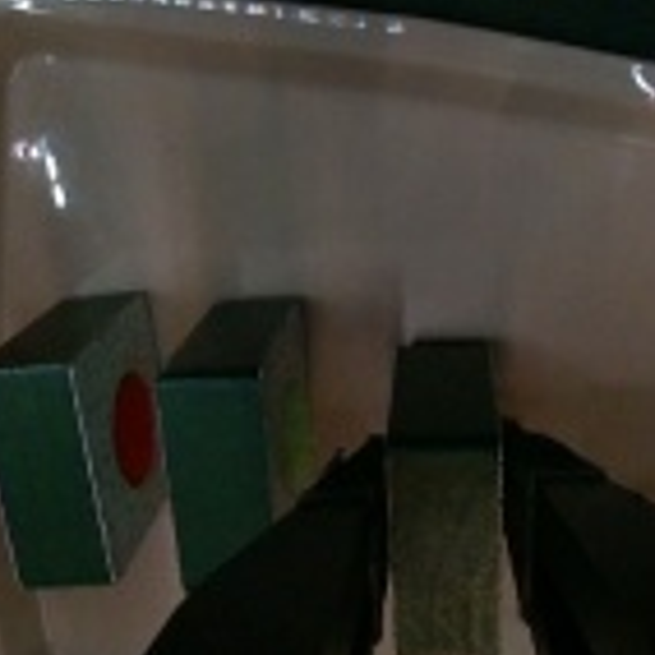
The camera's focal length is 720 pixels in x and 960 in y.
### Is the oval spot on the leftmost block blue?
No, the spot on the leftmost block is red.

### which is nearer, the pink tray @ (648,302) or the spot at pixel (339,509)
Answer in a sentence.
For the pink tray @ (648,302) versus the spot at pixel (339,509), closer to the camera is the spot at pixel (339,509).

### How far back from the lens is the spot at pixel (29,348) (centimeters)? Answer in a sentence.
The distance between the lens and the spot at pixel (29,348) is 14.5cm.

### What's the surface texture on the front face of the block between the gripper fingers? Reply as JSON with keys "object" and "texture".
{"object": "block between the gripper fingers", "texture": "speckled, grainy"}

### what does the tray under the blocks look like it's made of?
Glossy plastic or glazed ceramic

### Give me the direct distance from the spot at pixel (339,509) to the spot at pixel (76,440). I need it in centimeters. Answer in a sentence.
Between the spot at pixel (339,509) and the spot at pixel (76,440), the distance is 5.7cm.

